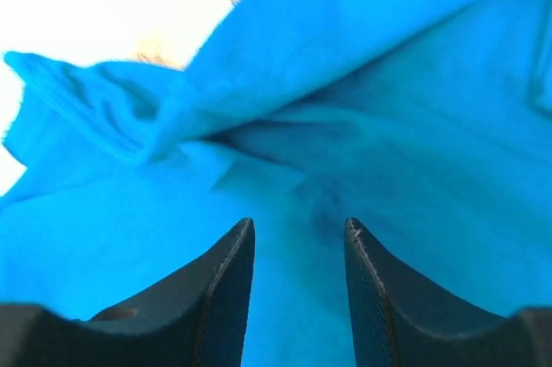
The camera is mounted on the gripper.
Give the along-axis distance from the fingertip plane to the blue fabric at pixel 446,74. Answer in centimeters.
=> 4.9
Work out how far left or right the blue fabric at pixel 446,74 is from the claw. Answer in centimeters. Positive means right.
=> 5.2
